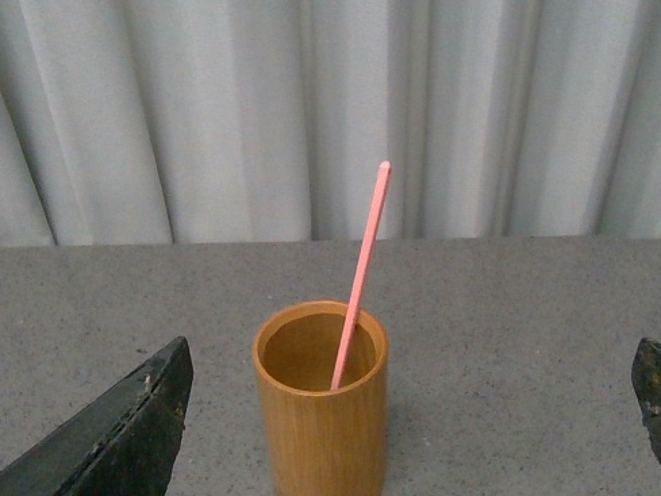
<question>When you look at this picture and think about how far things are from the camera, which would you say is nearer, the point at (546, 264) or the holder at (321, 414)?</question>
<answer>The holder at (321, 414).</answer>
<question>When you look at this picture and think about how far things are from the camera, which would you say is nearer, the point at (88, 223) or the point at (349, 370)?</question>
<answer>The point at (349, 370).</answer>
<question>When you look at this picture and think about how far things are from the camera, which would you say is nearer, the chopstick at (365, 265) or the point at (8, 133)?</question>
<answer>The chopstick at (365, 265).</answer>
<question>When you look at this picture and think about how far things are from the camera, which would you say is nearer, the point at (272, 326) or the point at (38, 362)?</question>
<answer>The point at (272, 326).</answer>
<question>From where this photo was taken, how far away is the point at (80, 261)?</question>
<answer>Looks like 25.0 inches.</answer>
